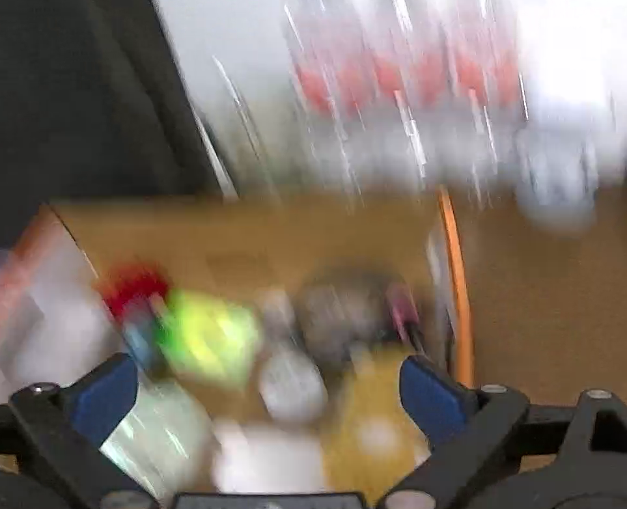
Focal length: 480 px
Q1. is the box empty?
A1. no, there are several things in it

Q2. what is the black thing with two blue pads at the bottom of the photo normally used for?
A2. gripping and picking things up

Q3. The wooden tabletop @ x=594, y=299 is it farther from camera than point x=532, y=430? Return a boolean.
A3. True

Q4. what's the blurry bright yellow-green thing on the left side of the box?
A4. it's too blurry to say for sure, but it looks like a shiny neon yellow-green packet or wrapped item.

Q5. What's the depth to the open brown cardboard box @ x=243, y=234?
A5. It's about 36.2 cm away.

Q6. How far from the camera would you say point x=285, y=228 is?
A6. It's 35.3 cm away.

